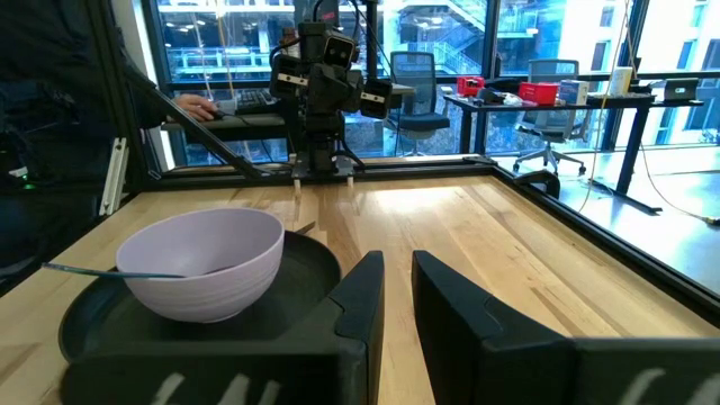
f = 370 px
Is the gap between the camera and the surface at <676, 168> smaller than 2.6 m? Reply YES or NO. NO
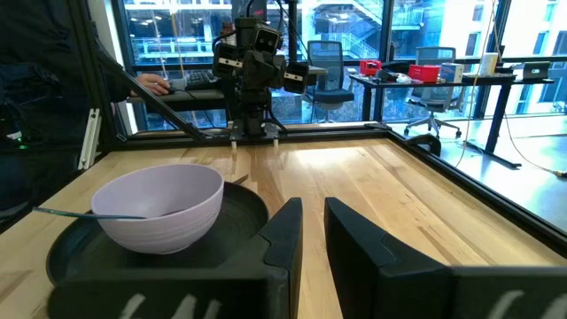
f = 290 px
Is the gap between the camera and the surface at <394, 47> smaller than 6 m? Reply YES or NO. YES
